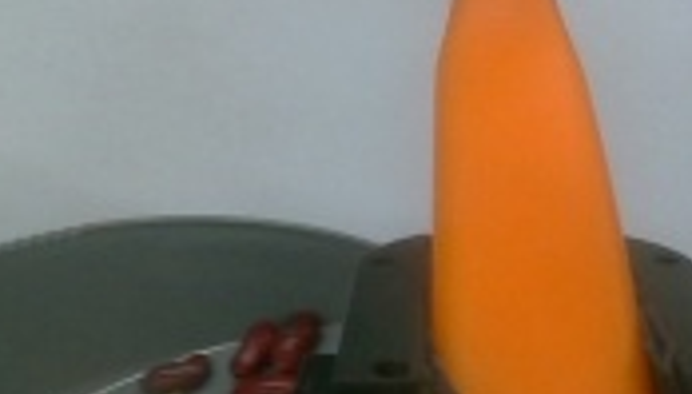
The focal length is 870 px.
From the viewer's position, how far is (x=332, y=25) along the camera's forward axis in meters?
0.327

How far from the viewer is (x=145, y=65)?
1.060 ft

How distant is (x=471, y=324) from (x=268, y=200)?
0.166 metres

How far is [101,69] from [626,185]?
0.193m

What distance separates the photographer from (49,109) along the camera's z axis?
308 millimetres

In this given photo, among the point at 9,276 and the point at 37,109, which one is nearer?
the point at 9,276

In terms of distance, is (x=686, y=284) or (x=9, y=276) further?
(x=9, y=276)

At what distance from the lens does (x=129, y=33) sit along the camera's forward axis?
34.3cm

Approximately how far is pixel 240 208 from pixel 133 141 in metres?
0.056

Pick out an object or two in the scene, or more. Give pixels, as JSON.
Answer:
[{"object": "spatula", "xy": [534, 181]}]

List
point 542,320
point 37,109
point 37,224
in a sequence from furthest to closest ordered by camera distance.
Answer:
point 37,109
point 37,224
point 542,320

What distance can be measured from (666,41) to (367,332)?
0.234m

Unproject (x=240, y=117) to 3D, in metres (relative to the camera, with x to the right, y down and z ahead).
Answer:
(-0.033, -0.025, 0.286)

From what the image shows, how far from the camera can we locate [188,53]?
1.068 feet

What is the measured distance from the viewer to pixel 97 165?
27.8cm

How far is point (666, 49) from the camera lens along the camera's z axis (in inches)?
11.04

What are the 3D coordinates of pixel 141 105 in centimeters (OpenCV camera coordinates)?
(-6.7, -3.0, 30.1)

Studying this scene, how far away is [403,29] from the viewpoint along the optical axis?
0.315m
